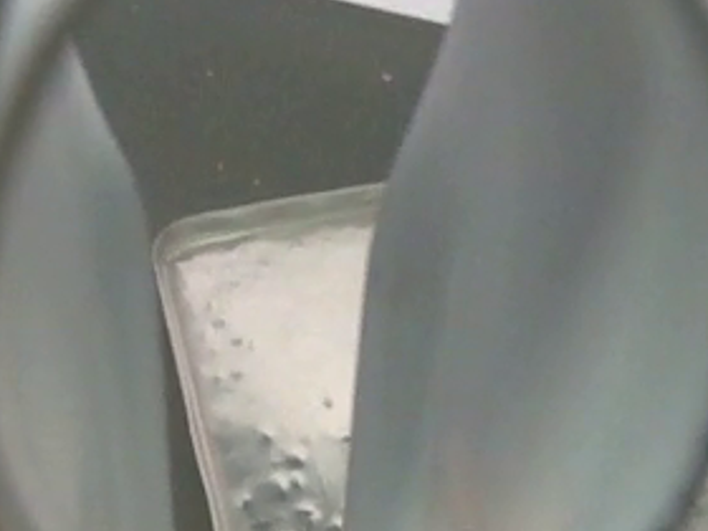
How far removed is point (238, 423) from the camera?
15.50 inches

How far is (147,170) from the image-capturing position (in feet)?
1.62

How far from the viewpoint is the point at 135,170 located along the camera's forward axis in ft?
1.62

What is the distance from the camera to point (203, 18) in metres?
0.57

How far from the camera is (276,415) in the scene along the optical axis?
39.7 cm

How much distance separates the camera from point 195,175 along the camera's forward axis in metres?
0.49

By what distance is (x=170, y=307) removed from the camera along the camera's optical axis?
42.8 centimetres

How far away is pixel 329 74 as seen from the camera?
0.54 meters

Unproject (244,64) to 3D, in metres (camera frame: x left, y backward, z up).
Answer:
(0.056, -0.546, 0.100)

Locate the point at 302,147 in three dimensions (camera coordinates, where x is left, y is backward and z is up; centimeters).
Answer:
(2.5, -50.4, 5.3)

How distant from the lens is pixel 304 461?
384 mm
